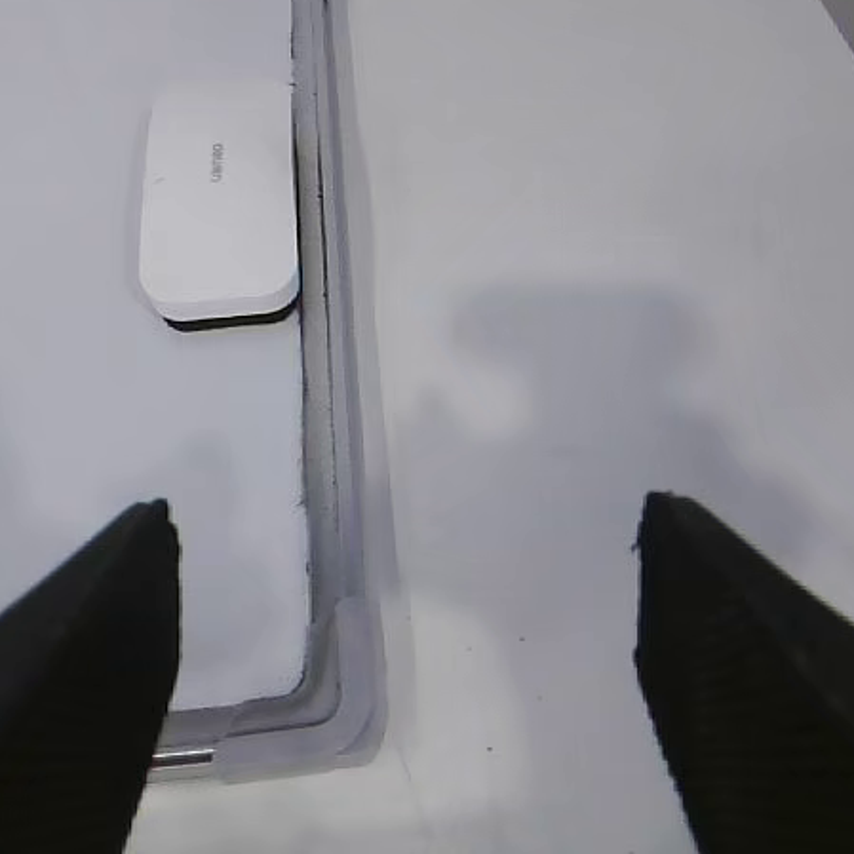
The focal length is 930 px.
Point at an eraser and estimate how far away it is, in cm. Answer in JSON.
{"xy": [217, 204], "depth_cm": 38.1}
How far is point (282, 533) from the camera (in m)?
0.323
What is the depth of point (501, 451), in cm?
35.2
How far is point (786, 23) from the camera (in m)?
0.505
